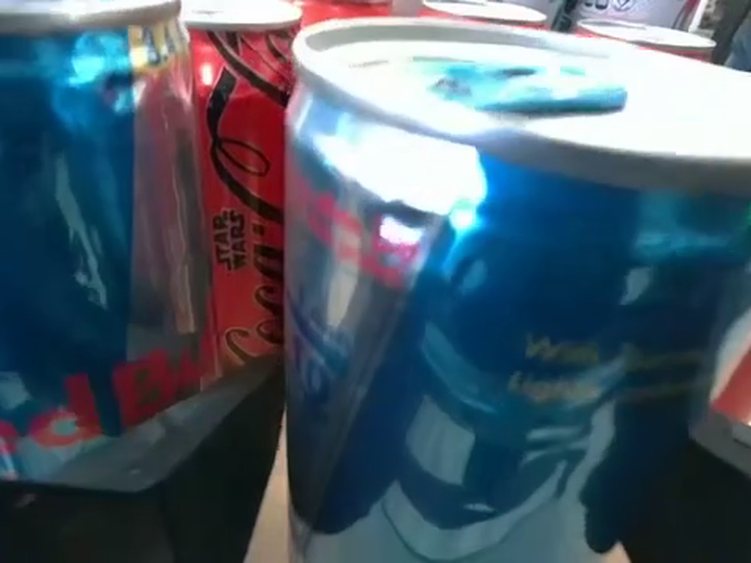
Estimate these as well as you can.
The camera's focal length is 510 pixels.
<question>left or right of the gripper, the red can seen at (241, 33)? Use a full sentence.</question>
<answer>Aligning the TCP with the red can seen at (241, 33) requires a shift to the left.</answer>
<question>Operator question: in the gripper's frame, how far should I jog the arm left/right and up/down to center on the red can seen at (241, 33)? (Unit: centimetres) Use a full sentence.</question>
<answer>To line the gripper up with the red can seen at (241, 33) in its own frame, it should move 4.5 cm left and 7.2 cm up.</answer>
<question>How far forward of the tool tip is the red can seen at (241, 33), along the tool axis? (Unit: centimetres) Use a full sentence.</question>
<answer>The axial distance from the jaws to the red can seen at (241, 33) is 4.3 cm.</answer>
